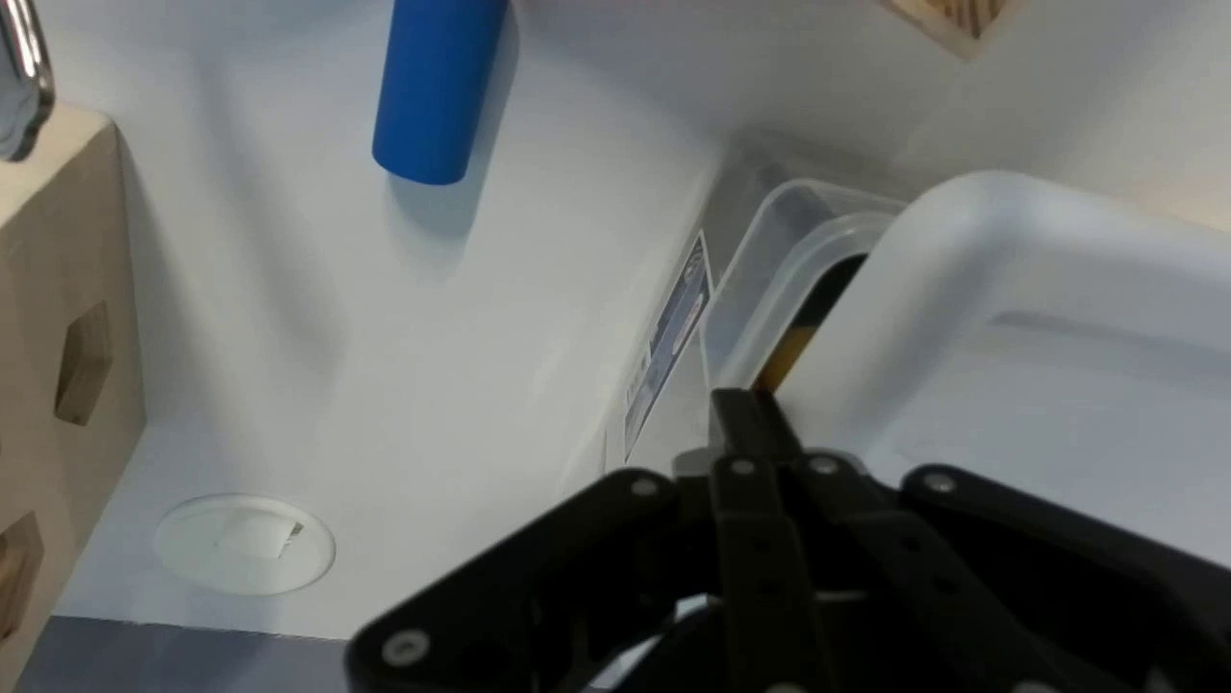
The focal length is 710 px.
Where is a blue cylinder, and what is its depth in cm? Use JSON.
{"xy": [446, 30], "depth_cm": 19.7}
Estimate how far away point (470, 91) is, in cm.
21.1
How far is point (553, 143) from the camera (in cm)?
24.9
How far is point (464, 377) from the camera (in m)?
0.31
